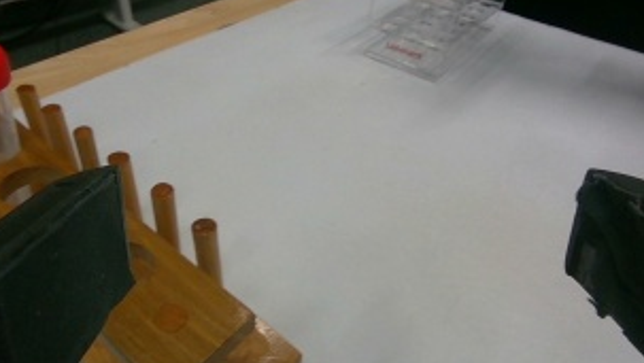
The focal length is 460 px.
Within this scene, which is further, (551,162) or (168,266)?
(551,162)

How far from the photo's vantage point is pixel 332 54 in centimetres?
45.5

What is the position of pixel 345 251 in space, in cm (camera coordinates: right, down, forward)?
(1.3, 4.1, 27.4)

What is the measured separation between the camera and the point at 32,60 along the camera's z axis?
153.7cm

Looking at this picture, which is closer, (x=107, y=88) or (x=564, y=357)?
(x=564, y=357)

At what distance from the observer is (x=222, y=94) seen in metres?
0.385

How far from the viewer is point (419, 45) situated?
0.429m

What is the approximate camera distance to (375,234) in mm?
287

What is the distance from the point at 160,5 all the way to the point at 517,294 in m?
2.074

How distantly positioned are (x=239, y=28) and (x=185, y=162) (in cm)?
21.9

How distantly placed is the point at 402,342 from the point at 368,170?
0.130 m

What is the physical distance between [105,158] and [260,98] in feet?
0.438

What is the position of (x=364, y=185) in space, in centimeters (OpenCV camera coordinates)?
(2.9, 0.3, 31.9)

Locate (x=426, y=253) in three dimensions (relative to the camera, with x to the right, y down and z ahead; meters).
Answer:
(0.062, 0.043, 0.279)

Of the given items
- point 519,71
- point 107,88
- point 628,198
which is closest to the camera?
point 628,198

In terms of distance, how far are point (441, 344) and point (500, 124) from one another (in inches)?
8.61

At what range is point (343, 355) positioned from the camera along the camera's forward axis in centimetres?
22.7

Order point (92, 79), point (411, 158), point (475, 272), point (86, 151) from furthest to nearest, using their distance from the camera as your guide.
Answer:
point (92, 79), point (411, 158), point (475, 272), point (86, 151)

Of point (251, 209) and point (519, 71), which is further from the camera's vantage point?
point (519, 71)

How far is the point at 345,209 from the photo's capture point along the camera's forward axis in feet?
0.987

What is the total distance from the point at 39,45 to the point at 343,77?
163.0cm

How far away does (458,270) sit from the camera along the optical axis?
0.889 ft

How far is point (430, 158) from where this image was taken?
0.347 metres
